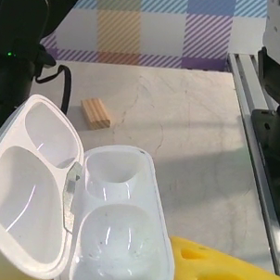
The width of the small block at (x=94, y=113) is 3.3 centimetres.
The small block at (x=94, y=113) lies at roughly 51.9 centimetres from the camera.
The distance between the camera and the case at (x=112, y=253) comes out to 6.5 centimetres.
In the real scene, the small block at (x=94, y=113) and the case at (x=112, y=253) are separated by 45.7 centimetres, point to point.
